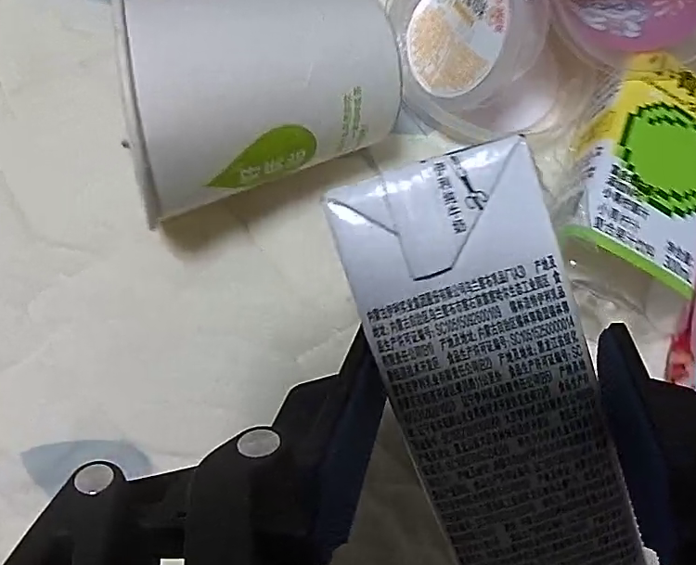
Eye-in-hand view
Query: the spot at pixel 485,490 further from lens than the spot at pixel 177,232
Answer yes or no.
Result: no
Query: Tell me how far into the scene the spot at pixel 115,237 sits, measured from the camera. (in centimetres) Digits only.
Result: 20.0
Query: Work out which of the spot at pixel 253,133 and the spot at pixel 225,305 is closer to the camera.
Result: spot at pixel 253,133
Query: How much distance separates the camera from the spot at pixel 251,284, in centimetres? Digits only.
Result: 20.4
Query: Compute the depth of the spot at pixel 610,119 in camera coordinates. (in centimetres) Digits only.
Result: 18.9
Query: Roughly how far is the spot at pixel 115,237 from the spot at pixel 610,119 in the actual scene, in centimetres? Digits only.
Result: 18.9
